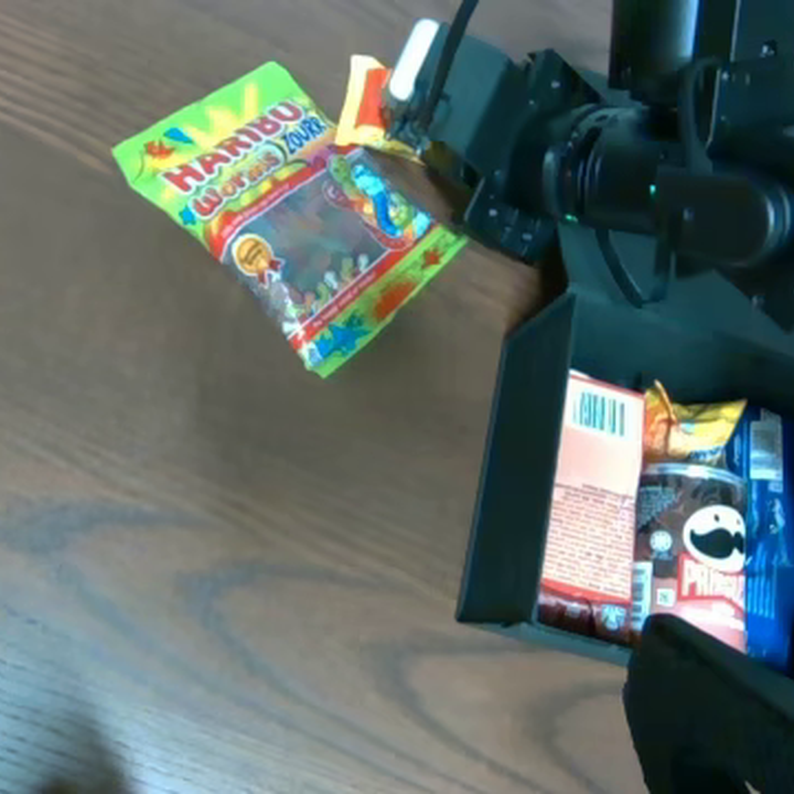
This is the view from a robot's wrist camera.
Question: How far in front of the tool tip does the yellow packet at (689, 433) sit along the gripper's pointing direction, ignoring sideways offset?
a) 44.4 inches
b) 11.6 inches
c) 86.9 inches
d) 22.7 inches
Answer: b) 11.6 inches

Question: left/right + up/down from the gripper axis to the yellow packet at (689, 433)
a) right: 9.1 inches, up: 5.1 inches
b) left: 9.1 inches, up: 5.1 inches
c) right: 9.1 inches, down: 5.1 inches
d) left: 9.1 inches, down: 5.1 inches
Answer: c) right: 9.1 inches, down: 5.1 inches

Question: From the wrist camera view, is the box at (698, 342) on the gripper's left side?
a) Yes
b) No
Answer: b) No

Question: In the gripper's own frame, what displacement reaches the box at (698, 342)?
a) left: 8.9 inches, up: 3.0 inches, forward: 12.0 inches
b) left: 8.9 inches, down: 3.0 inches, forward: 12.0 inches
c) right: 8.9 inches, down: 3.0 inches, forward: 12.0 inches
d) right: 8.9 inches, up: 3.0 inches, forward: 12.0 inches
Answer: c) right: 8.9 inches, down: 3.0 inches, forward: 12.0 inches

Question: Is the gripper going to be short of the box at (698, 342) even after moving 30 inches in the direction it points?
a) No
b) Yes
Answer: a) No

